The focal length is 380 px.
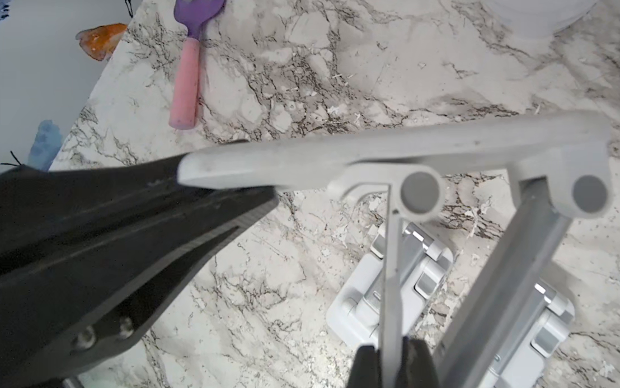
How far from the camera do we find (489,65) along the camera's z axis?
30.7 cm

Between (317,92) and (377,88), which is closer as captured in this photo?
(377,88)

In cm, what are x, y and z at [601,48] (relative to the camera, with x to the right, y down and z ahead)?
(24.1, -11.2, 26.4)

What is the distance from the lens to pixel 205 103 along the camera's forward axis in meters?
0.462

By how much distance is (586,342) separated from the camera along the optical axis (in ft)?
0.851

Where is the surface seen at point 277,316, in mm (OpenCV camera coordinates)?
(-27, 108, 388)

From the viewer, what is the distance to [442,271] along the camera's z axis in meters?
0.297

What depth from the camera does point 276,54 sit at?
421 mm

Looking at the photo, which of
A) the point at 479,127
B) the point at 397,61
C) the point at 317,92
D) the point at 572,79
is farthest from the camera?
the point at 317,92

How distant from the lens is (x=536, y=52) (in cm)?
28.9

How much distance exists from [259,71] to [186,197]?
0.347 metres

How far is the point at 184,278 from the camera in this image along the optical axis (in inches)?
5.46

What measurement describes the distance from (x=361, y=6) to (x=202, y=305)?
0.335 metres

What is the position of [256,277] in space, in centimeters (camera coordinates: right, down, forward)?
(-4.9, 7.6, 40.4)

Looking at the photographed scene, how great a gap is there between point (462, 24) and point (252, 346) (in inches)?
13.90

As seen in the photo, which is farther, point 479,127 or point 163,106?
point 163,106

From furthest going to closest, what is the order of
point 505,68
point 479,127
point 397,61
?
point 397,61 → point 505,68 → point 479,127

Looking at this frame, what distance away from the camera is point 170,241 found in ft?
0.336

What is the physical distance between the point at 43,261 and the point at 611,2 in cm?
38.5

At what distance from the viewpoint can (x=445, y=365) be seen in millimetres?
85

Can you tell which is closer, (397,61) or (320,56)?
(397,61)

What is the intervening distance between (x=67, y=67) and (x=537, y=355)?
26.09 inches

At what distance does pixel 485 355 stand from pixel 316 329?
0.296 meters
